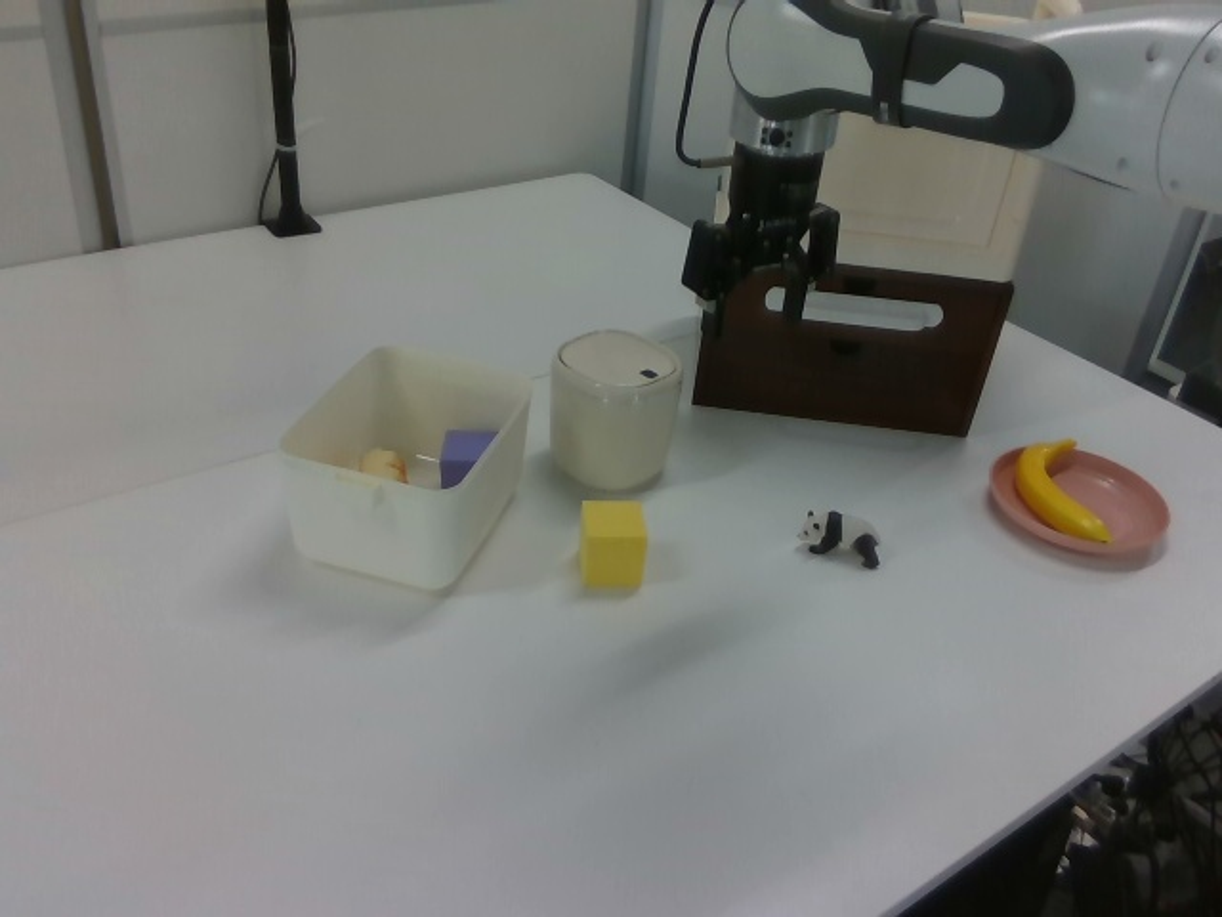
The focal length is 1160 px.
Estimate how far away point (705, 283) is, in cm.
98.1
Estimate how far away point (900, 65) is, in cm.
71.3
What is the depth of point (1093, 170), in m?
0.688
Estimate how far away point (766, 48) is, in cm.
77.0
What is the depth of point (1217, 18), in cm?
63.2
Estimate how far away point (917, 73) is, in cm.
70.6
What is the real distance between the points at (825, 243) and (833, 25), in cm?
30.6
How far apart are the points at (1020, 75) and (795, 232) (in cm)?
34.1
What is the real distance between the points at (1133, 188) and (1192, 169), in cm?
5.2
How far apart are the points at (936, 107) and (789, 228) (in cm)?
29.7
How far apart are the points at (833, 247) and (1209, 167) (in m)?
0.428
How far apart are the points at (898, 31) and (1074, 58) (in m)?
0.107
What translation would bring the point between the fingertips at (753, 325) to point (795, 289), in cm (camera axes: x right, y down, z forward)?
3.9, -3.3, 0.4
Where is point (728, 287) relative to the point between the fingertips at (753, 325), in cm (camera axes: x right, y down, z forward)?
-2.8, -2.6, -5.4
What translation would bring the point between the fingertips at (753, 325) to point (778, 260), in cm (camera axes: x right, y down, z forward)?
1.7, -5.2, -3.9
